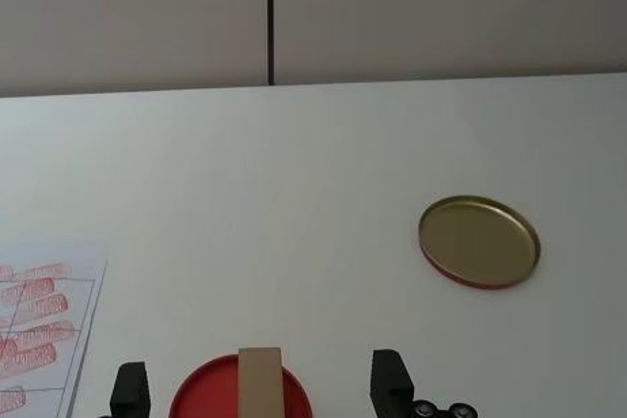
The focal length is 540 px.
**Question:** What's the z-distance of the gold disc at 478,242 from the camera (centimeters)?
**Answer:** 38.0 centimeters.

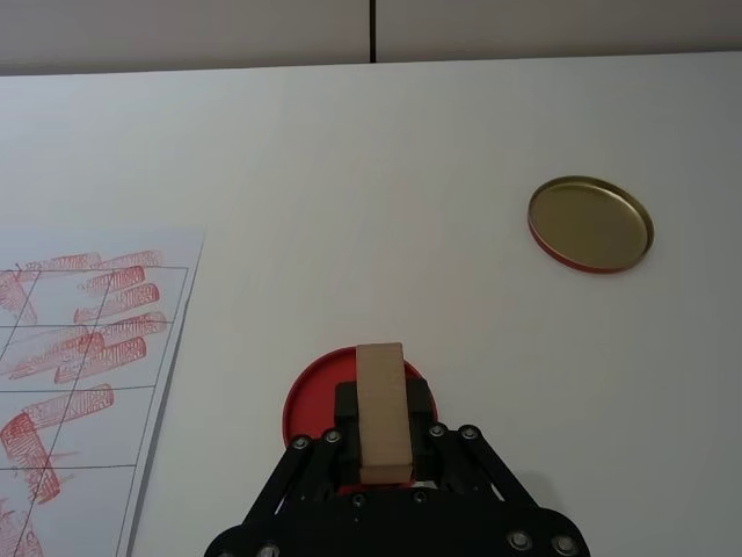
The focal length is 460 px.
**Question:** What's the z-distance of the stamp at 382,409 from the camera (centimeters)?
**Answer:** 17.4 centimeters.

